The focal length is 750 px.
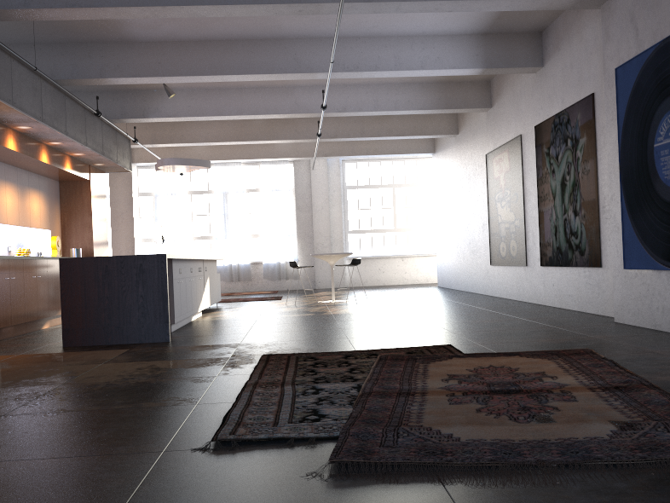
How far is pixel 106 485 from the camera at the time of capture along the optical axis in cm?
285

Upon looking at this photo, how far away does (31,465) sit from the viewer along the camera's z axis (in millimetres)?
3210

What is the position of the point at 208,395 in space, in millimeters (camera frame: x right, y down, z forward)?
(-791, 899, 4734)

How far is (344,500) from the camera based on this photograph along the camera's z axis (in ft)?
8.32

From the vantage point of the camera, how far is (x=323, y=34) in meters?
10.6

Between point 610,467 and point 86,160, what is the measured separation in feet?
39.1

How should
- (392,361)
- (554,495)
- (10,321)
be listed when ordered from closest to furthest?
(554,495) → (392,361) → (10,321)

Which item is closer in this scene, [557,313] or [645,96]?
[645,96]

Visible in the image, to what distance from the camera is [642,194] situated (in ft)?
24.3

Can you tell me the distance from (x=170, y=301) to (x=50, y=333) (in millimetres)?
1925

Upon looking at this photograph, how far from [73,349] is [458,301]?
23.4ft

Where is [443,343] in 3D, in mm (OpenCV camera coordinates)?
(1005, 846, 6943)

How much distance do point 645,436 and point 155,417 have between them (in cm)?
248

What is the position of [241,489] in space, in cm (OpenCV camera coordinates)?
(-33, 86, 271)

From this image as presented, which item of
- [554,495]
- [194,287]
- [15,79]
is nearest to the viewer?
[554,495]

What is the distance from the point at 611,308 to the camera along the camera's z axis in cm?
881

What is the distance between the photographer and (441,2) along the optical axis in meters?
7.95

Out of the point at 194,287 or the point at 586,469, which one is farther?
the point at 194,287

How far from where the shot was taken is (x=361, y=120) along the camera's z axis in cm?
1656

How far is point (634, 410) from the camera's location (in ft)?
11.7

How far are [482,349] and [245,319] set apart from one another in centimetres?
540

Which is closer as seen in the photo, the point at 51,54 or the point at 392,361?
the point at 392,361

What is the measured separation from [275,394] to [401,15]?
6.76 metres
